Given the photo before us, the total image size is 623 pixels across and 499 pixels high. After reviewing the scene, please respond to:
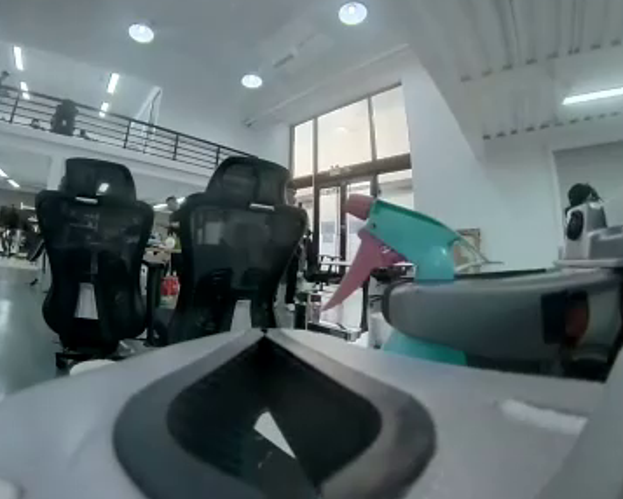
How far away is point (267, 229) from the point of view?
37.58 inches

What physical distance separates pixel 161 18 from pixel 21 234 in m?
5.565

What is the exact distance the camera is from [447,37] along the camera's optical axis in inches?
67.38

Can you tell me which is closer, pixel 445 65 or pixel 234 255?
pixel 234 255

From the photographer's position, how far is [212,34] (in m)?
3.698

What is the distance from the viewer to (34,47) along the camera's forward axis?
2.628 meters

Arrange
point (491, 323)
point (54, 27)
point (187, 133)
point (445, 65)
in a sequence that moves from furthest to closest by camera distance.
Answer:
point (187, 133) → point (54, 27) → point (445, 65) → point (491, 323)

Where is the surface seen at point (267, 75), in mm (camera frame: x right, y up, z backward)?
(-879, 3900, -5051)

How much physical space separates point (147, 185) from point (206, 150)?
5.979 ft

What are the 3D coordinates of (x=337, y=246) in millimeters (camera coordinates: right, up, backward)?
(585, 52, -5971)

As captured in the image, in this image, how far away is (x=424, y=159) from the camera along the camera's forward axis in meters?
4.445

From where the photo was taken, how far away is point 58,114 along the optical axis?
130.01 inches

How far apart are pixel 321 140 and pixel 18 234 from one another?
758.8 cm

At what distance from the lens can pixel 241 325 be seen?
0.954 meters

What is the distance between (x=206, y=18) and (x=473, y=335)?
5558 millimetres

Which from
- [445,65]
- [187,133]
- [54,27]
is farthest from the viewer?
[187,133]

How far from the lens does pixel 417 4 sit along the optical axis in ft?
4.136

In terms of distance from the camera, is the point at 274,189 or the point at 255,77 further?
the point at 255,77

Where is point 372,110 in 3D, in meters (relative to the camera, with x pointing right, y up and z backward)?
(1.445, 2.995, -5.325)

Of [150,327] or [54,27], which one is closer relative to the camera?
[150,327]

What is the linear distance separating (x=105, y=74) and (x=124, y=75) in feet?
1.543

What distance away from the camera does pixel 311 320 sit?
56.8 cm

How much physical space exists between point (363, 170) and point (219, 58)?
156.96 inches
